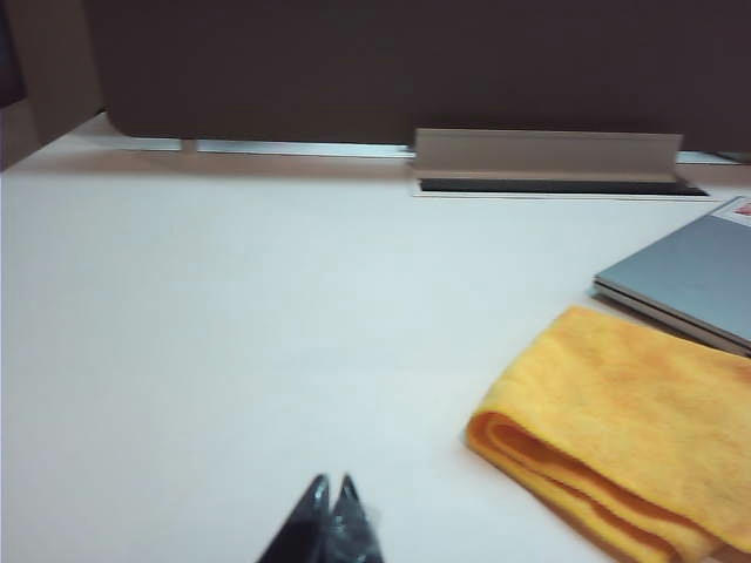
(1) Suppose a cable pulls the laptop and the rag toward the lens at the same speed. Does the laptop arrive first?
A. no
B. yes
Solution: A. no
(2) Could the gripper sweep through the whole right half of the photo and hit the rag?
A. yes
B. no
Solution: A. yes
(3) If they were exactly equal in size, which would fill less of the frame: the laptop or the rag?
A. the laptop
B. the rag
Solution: A. the laptop
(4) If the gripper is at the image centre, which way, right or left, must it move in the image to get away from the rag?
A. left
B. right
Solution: A. left
